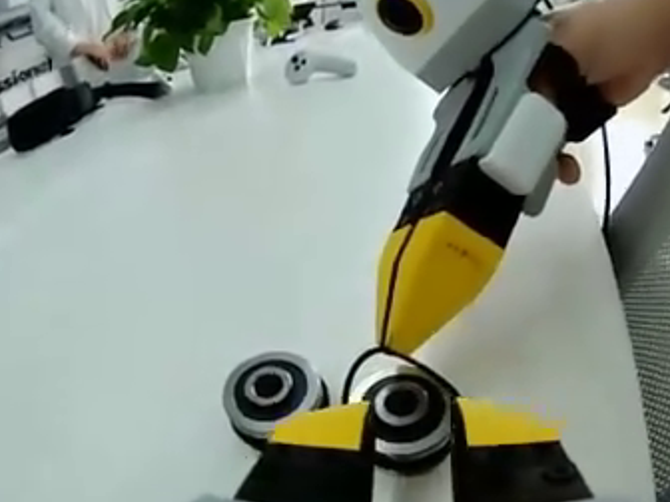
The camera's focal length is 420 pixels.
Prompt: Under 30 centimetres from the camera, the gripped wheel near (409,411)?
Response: Yes.

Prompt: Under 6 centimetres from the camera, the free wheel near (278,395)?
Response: No.

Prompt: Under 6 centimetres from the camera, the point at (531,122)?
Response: No.

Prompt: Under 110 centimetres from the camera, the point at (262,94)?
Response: Yes.

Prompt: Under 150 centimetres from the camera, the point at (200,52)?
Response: Yes.

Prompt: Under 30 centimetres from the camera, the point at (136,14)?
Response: No.

